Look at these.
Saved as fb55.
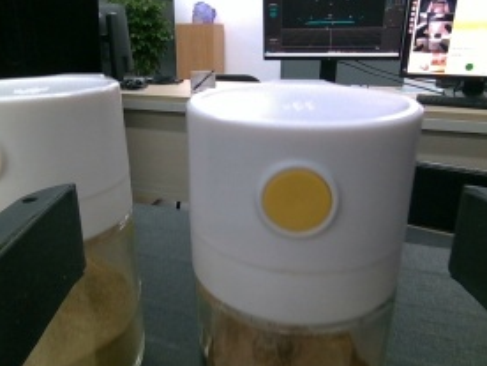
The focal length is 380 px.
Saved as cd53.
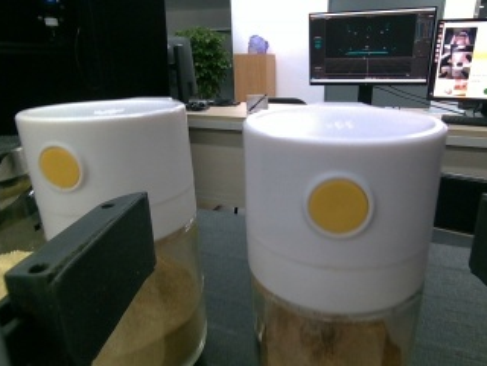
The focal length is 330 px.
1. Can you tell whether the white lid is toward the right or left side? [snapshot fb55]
Left
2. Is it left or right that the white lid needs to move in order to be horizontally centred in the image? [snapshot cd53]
Right
